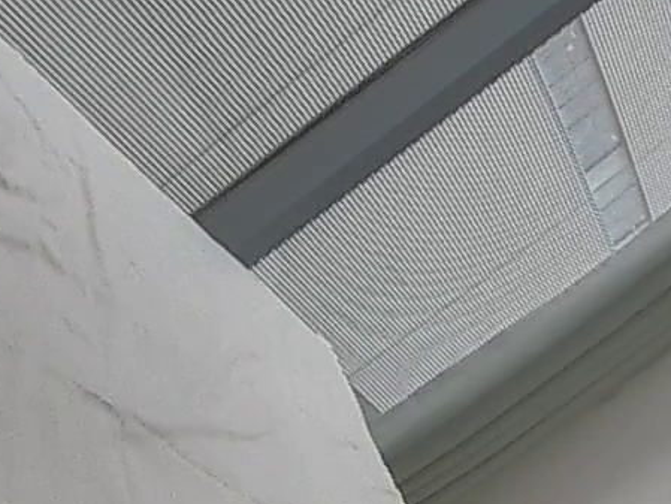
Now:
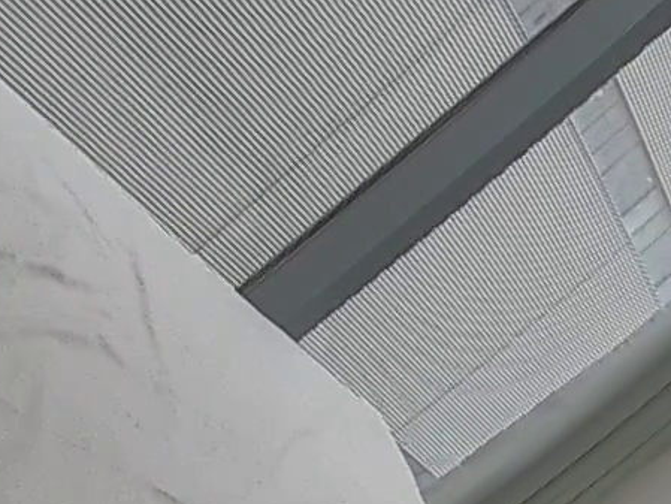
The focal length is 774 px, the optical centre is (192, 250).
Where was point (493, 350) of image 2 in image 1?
[445, 287]
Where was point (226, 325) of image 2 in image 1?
[174, 244]
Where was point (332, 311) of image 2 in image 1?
[283, 241]
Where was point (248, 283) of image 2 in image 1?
[200, 210]
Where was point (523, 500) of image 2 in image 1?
[465, 438]
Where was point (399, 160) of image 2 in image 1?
[358, 91]
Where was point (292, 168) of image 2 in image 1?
[249, 93]
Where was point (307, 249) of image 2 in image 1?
[259, 178]
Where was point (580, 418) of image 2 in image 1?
[528, 357]
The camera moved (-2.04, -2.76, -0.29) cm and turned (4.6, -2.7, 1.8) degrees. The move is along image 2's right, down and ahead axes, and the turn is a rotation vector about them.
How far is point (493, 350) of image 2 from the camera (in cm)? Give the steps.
Same point in image 1: (445, 287)
Lens distortion: too large to triangulate
Depth ≈ 173.1 cm
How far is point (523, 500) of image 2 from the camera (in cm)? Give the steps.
Same point in image 1: (465, 438)
Lens distortion: too large to triangulate
Depth ≈ 178.4 cm
